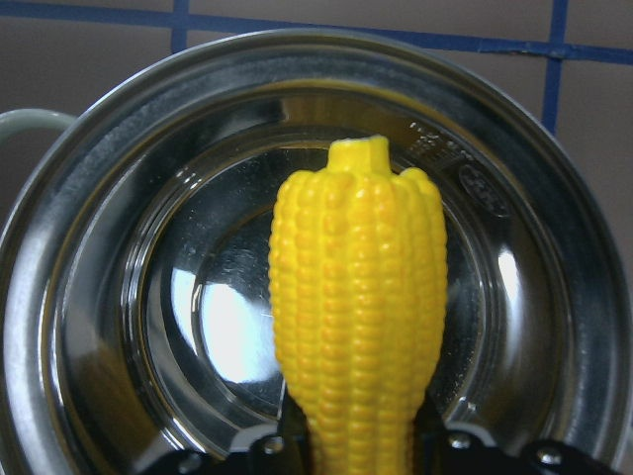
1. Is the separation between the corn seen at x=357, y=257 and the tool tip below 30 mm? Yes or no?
no
